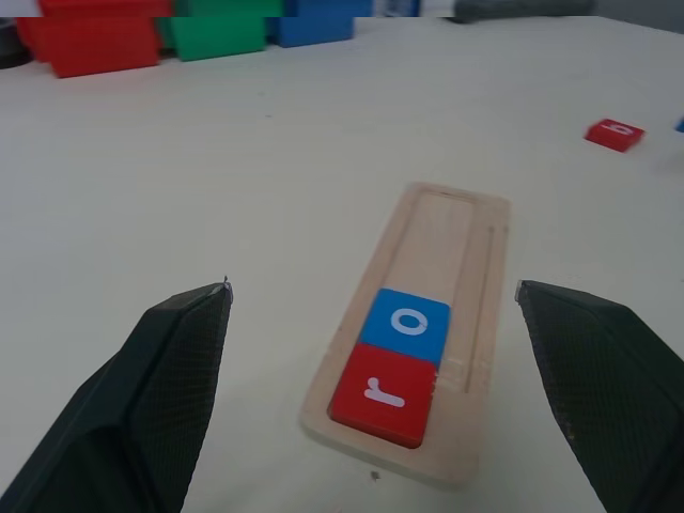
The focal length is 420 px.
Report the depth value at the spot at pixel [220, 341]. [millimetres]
97

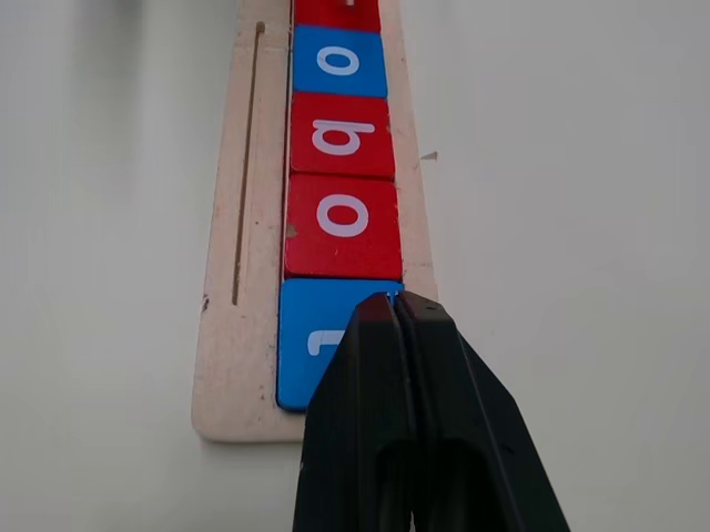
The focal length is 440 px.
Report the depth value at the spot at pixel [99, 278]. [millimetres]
116

